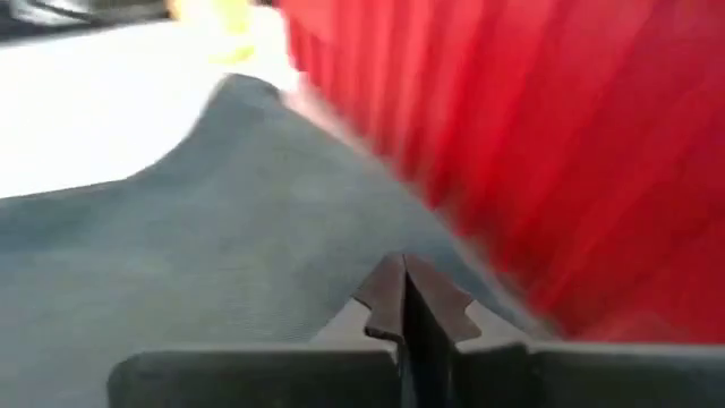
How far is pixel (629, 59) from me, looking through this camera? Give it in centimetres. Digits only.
11.5
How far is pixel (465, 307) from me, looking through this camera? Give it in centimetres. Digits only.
7.0
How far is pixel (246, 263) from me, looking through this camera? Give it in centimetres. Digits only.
19.3
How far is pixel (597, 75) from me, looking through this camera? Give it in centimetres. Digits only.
12.5
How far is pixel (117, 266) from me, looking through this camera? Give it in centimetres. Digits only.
19.9
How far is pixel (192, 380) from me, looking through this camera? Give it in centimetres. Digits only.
3.5
